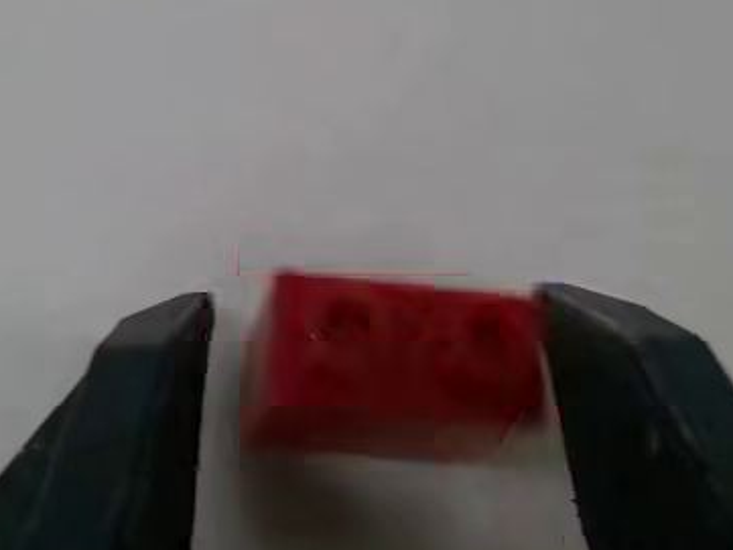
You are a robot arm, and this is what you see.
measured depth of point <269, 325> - 3.8 inches
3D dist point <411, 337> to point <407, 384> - 0.2 inches
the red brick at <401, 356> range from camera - 3.8 inches
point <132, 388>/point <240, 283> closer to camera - Point <132, 388>
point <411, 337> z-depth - 3.8 inches
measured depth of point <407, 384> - 3.7 inches
